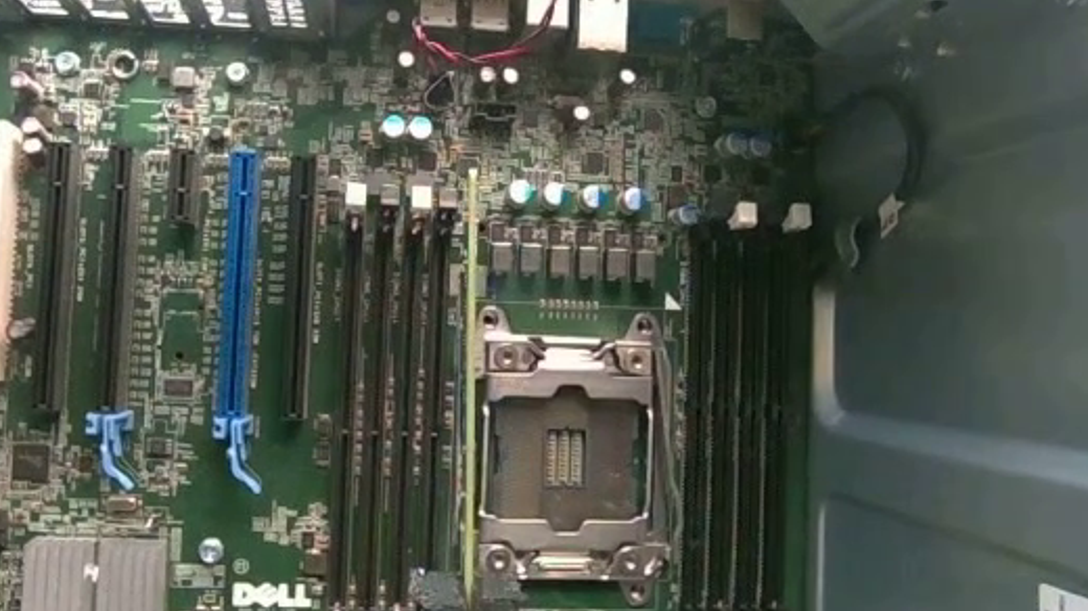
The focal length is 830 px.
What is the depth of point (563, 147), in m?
0.30
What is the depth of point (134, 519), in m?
0.28
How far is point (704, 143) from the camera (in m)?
0.31
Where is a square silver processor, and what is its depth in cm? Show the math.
Position in the image: (91, 601)
Opposite edges: (21, 605), (164, 605)
Apparent span = 164 - 21 = 143 px
True span ~ 4.5 cm
Distance = focal length * true span / apparent span = 830 * 4.5 / 143 = 26.1 cm
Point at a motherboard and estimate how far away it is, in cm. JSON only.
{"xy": [287, 329], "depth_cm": 28.6}
